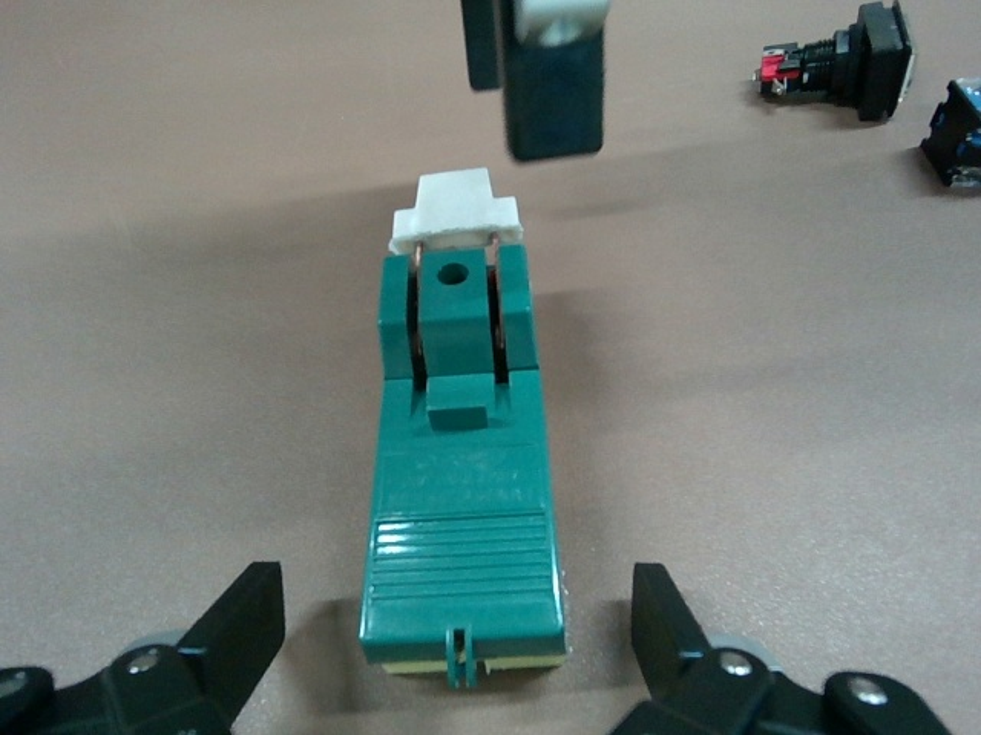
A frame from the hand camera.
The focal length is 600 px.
Input: How far apart sideways are the gripper tips and the dark green block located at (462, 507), and in what direction? No need to be exact.
Output: right by 3 millimeters
Input: How far away does the dark green block sit from the point where this was shot? No need to be exact.
Output: 134 millimeters
Input: In the end effector's frame, where vertically is the dark green block compared with the gripper's line of pointing? No need to be exact.
Output: up by 35 millimeters
